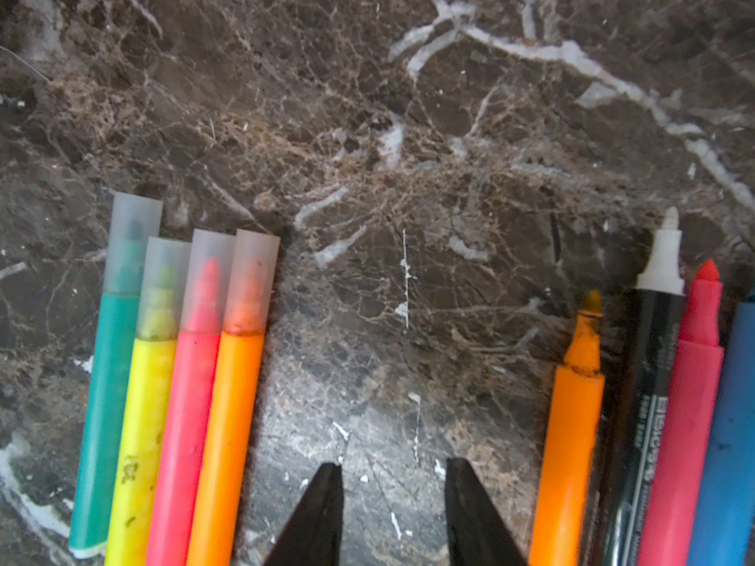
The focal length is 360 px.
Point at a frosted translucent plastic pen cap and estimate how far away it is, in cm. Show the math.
Position in the image: (165, 252)
Edges: (142, 287), (182, 293)
Apparent size = √((182 - 142)² + (293 - 287)²) = 40 px
Physical size ≈ 1.4 cm
Distance from the camera = focal length × physical size / apparent size = 360 × 1.4 / 40 = 12.6 cm
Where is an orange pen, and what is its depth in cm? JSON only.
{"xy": [580, 380], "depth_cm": 12.2}
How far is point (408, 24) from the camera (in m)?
0.134
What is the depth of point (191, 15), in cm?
14.1
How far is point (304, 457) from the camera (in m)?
0.144
